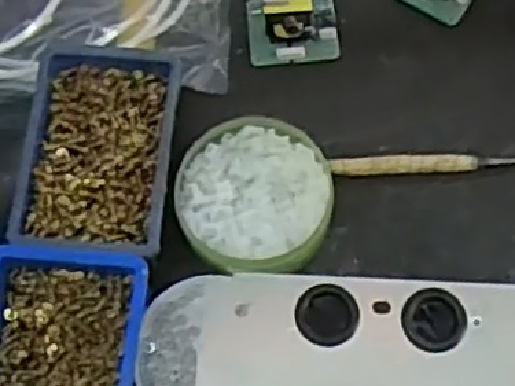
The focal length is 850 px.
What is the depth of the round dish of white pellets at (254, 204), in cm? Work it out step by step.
Endpoints: (174, 194), (334, 194)
Actual span: about 10.6 cm
Apparent span = 334 - 174 = 160 px
Depth = focal length * actual span / apparent span = 850 * 10.6 / 160 = 56.3 cm
